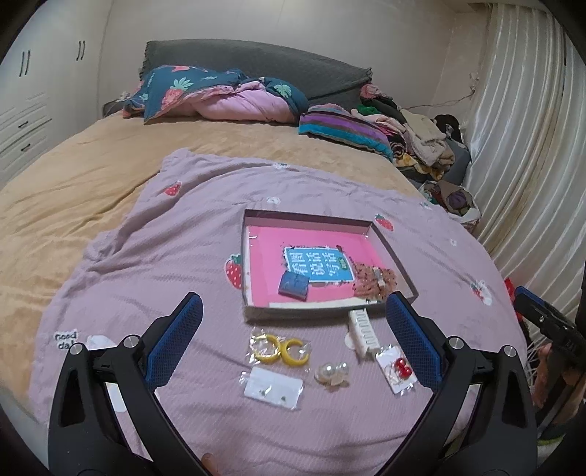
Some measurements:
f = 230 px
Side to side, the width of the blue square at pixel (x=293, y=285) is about 4.4 centimetres.
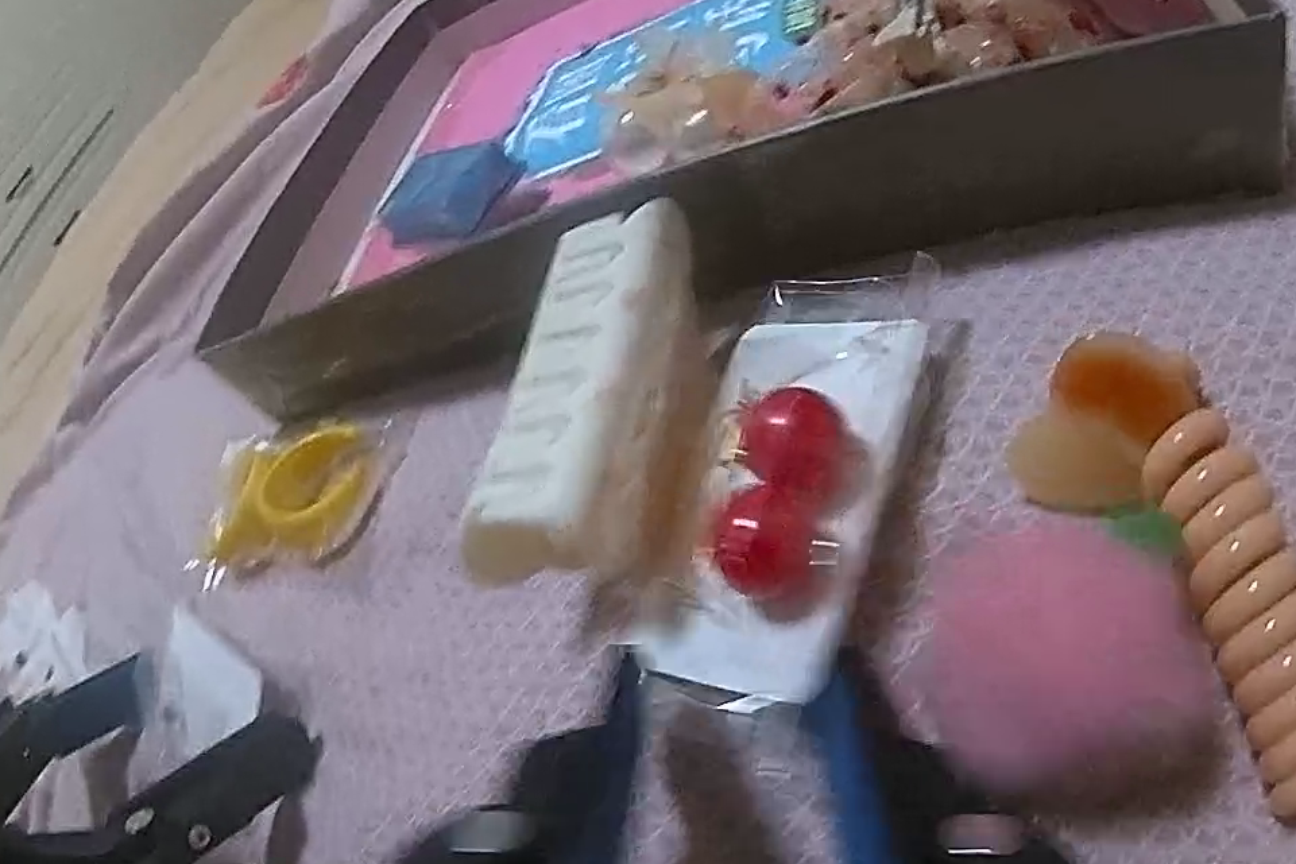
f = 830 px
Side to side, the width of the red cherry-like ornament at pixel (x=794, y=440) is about 1.7 centimetres.
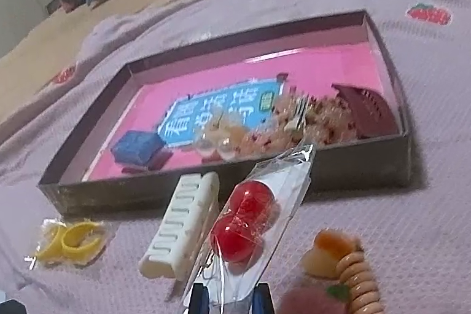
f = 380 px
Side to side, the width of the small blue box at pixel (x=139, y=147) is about 4.1 centimetres.
